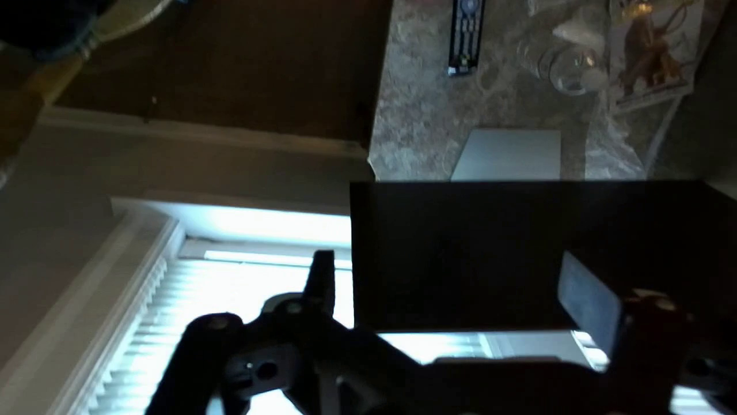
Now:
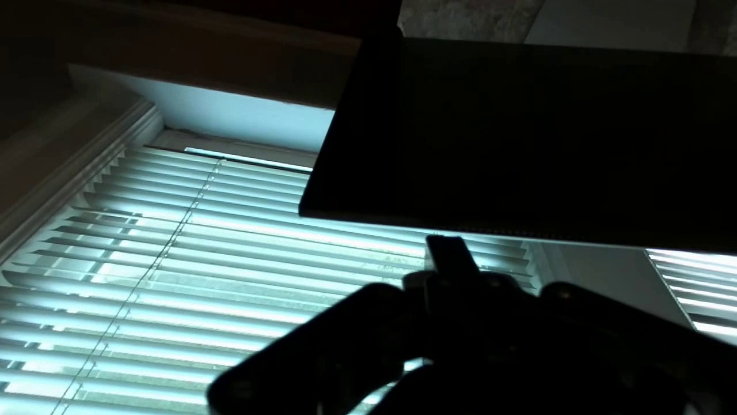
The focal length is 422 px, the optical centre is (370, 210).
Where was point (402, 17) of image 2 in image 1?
[371, 158]
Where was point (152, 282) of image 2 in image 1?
hidden
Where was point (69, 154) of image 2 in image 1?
[130, 274]
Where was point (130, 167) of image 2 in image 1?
[172, 278]
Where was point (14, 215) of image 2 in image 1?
[107, 330]
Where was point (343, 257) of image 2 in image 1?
hidden
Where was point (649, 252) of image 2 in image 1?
hidden
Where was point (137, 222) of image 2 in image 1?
hidden
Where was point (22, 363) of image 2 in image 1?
out of view
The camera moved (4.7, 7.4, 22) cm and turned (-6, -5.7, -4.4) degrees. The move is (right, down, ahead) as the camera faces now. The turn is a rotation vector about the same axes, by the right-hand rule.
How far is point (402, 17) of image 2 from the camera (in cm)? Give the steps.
In image 1: (371, 158)
Lens distortion: small
Corrected for the turn = (371, 158) rotated by (6, 5.7, 4.4) degrees = (419, 114)
Disparity in y = 114 − 17 = 97 px
Pixels from centre = 114 − 210 = -96 px
Depth = (focal length × move down − pixels from centre × move ahead) ÷ disparity = (422 × 7.4 − (-96) × 22) ÷ 97 = (3122.8 − (-2112)) ÷ 97 = 5234.8 ÷ 97 = 54.0 cm
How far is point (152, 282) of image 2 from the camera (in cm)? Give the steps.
In image 1: hidden, so can't triangulate
Depth ≈ 44.5 cm
